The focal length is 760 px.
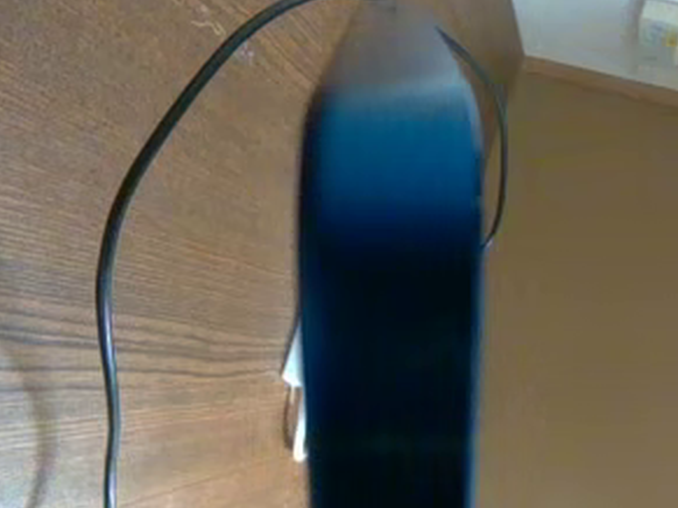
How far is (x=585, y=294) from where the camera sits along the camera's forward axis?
929 millimetres

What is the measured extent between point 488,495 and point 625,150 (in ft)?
1.542

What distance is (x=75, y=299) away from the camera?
0.317 meters

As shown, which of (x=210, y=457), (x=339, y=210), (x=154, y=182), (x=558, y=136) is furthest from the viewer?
(x=558, y=136)

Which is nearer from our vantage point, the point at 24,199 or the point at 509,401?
the point at 24,199

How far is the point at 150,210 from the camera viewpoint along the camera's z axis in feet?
1.139

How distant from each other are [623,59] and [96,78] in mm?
739

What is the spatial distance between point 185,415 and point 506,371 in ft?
1.945

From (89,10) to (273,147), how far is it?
16.4 cm

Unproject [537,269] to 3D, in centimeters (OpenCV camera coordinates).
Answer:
(25.3, 2.0, 95.2)

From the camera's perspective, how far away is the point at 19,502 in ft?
1.049

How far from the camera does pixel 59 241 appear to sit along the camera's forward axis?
0.300 metres

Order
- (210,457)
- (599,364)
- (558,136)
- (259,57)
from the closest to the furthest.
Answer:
(259,57) → (210,457) → (599,364) → (558,136)

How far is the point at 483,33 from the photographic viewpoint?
2.513ft

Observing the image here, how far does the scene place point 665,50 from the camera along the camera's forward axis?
78.6 cm

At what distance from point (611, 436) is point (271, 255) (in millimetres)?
605

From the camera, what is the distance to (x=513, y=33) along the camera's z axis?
884 millimetres

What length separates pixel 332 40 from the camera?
1.514 feet

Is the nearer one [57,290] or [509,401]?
[57,290]

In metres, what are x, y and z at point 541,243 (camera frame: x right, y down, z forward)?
(0.260, -0.013, 0.956)

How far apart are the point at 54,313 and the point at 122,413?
84 millimetres

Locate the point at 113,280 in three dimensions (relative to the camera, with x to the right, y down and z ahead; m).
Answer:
(-0.097, 0.012, 0.336)
